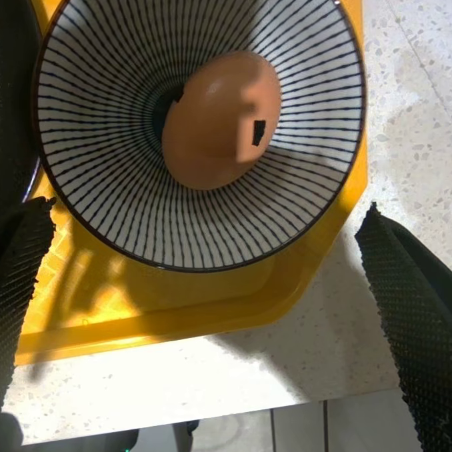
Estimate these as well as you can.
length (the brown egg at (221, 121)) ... 5.8 centimetres
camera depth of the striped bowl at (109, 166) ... 17.9 centimetres
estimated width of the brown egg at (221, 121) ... 4.0 centimetres
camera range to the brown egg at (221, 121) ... 16.3 centimetres
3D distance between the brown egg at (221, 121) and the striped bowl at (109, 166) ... 4.9 centimetres
